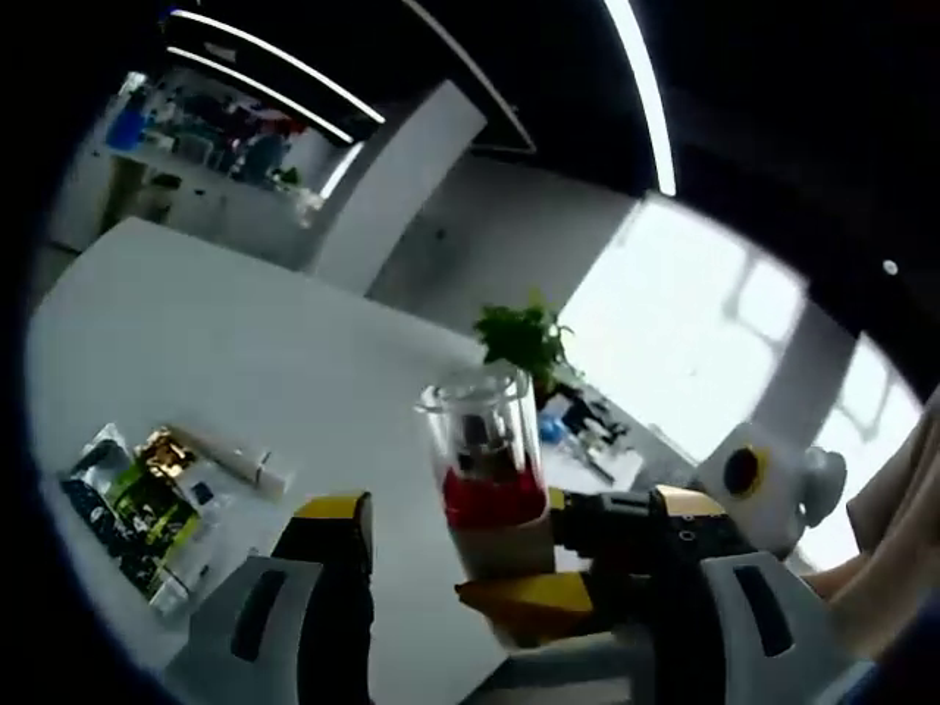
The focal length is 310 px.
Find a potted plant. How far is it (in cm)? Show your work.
Location: (522, 338)
Edges: (510, 308), (539, 390)
Apparent size = sqrt((539 - 510)^2 + (390 - 308)^2) = 87 px
True size: about 30.4 cm
Depth = focal length * true size / apparent size = 310 * 30.4 / 87 = 108.3 cm
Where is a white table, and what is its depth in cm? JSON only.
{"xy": [250, 353], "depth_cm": 41.4}
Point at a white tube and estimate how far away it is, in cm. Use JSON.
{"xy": [253, 467], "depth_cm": 23.7}
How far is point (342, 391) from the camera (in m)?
0.526
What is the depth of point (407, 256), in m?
3.182
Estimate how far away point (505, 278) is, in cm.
270.2
